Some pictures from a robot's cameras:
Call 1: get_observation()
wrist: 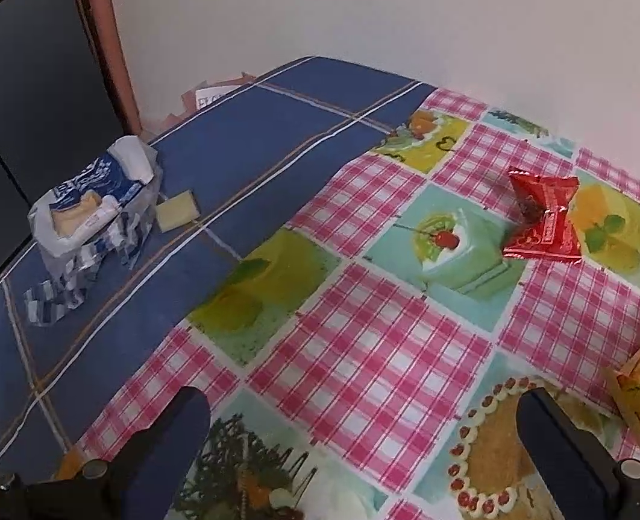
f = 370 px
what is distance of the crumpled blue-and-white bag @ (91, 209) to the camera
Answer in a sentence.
The depth at the crumpled blue-and-white bag @ (91, 209) is 319 millimetres.
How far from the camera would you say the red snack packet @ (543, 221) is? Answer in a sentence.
In camera coordinates, the red snack packet @ (543, 221) has a depth of 251 millimetres.
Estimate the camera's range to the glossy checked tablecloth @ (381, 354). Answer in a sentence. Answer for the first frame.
Measured from the camera, the glossy checked tablecloth @ (381, 354) is 239 millimetres away.
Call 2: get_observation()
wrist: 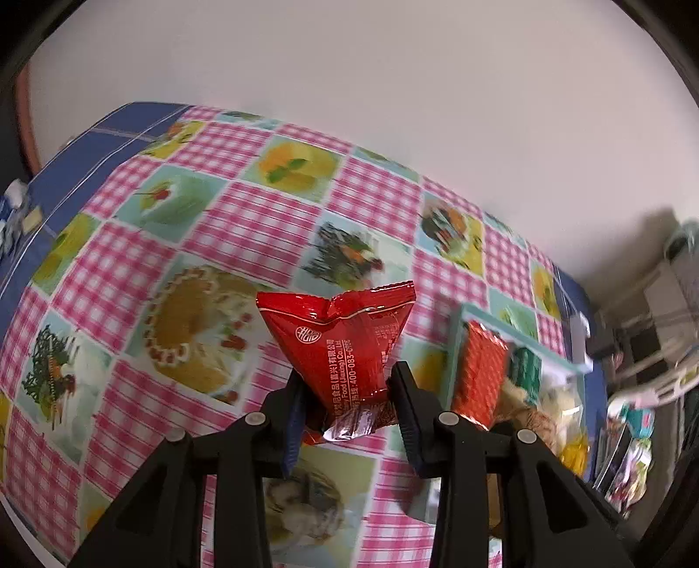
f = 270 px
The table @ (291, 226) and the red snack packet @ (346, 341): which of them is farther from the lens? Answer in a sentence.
Seen from the camera, of the table @ (291, 226) and the red snack packet @ (346, 341) the further one is the table.
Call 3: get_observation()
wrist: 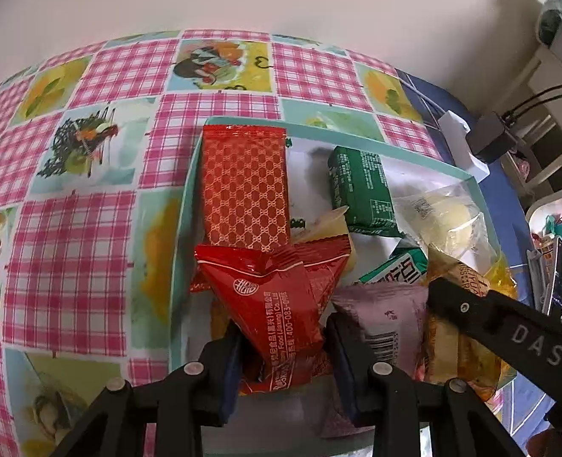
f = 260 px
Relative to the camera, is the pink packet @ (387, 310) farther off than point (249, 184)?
Nope.
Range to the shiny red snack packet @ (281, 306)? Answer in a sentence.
The distance from the camera to the shiny red snack packet @ (281, 306) is 99 millimetres.
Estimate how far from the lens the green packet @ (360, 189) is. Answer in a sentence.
The depth of the green packet @ (360, 189) is 188 millimetres.
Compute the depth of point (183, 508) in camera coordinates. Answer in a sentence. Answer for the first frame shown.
Seen from the camera, point (183, 508) lies at a depth of 183 millimetres.
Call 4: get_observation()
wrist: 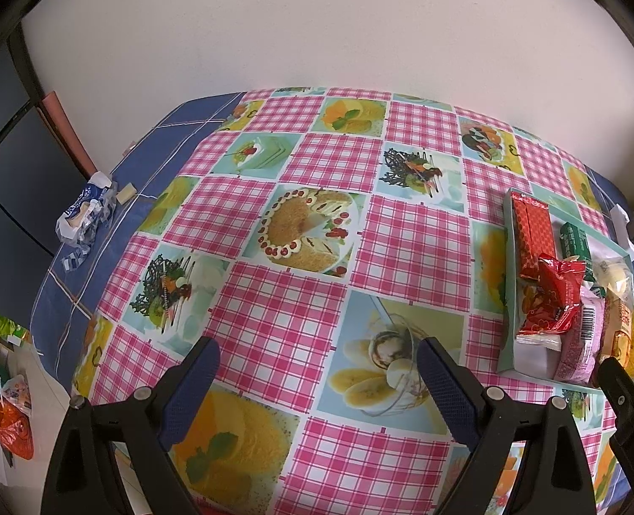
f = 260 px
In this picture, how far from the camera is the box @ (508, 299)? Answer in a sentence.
In camera coordinates, the box @ (508, 299) has a depth of 203 millimetres.
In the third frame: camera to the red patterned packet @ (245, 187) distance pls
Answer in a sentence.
The estimated depth of the red patterned packet @ (245, 187) from the camera is 159 millimetres.
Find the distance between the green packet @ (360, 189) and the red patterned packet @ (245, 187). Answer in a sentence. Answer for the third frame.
The distance of the green packet @ (360, 189) from the red patterned packet @ (245, 187) is about 86 millimetres.
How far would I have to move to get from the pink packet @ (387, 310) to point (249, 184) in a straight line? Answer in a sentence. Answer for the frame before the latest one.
The real-world distance between the pink packet @ (387, 310) and point (249, 184) is approximately 107 millimetres.
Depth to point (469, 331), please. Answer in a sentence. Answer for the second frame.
The estimated depth of point (469, 331) from the camera is 259 millimetres.
